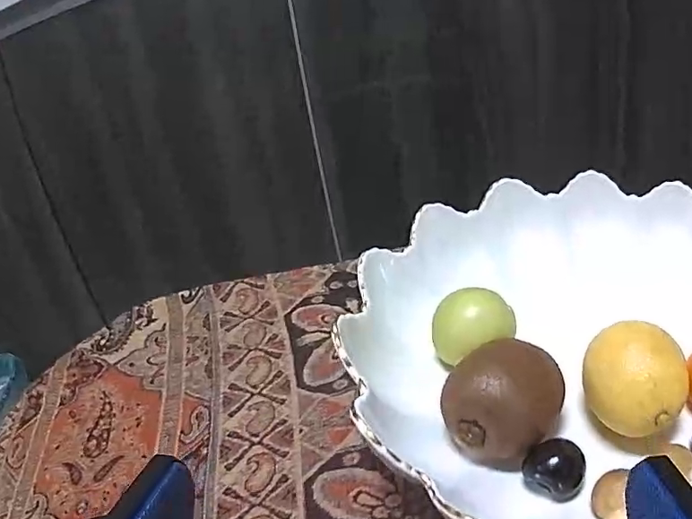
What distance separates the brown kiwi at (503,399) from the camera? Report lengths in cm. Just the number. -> 24.2
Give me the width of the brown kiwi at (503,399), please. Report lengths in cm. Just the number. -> 6.1
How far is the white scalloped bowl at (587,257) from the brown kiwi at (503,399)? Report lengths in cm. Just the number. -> 16.4
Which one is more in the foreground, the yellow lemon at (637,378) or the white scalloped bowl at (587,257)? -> yellow lemon
